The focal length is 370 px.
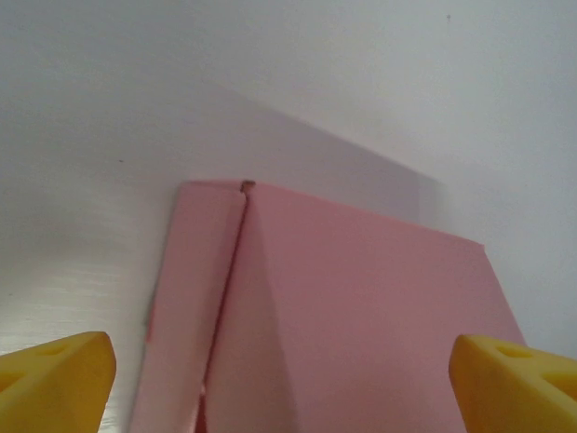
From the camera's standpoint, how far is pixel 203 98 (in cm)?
13.3

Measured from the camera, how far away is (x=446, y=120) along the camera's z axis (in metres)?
0.231

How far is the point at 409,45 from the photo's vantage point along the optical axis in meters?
0.197

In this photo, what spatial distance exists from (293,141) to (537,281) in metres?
0.365

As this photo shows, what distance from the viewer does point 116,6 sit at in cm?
11.1

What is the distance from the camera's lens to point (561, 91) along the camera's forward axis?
13.15 inches

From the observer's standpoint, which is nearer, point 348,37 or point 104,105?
point 104,105

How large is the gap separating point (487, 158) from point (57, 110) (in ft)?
0.899

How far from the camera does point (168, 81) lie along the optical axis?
0.408 feet

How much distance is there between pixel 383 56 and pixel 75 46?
0.141m

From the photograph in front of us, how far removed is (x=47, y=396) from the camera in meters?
0.068

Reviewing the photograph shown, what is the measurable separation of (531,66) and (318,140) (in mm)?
230

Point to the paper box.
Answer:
[359,318]

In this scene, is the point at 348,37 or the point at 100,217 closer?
the point at 100,217

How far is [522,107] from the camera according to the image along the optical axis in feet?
0.963

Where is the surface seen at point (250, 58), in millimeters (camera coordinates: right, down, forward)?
(-15, -62, 142)

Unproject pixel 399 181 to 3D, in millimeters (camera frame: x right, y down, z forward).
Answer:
(65, -21, 214)

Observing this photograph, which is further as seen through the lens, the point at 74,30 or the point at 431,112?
the point at 431,112
